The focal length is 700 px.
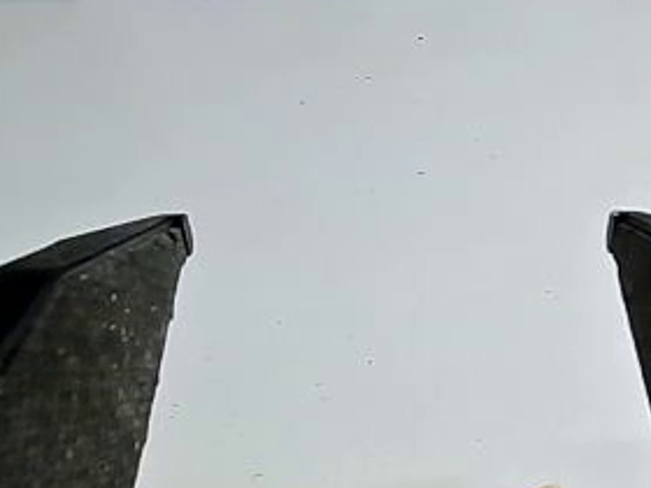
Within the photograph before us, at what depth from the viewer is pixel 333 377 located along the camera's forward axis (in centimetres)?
20.9

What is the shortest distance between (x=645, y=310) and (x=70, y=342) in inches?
2.61

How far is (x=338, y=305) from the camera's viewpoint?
9.28 inches

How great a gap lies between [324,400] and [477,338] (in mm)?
53

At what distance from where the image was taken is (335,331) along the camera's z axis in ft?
0.738

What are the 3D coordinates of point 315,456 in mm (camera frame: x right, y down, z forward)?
(-2, 55, 187)

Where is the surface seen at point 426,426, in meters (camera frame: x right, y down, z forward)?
(0.028, 0.049, 0.193)

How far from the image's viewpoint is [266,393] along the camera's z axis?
205 mm

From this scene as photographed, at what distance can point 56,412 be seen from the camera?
0.226 ft

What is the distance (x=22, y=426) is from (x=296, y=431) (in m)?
0.136

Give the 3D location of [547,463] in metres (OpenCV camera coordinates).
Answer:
(0.056, 0.055, 0.180)

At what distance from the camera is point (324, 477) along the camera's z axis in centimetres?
18.2

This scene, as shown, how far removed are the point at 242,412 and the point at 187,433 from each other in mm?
15

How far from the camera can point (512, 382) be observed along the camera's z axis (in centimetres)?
20.4

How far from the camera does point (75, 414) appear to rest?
0.072 m

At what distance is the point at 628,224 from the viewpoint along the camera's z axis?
0.302 ft
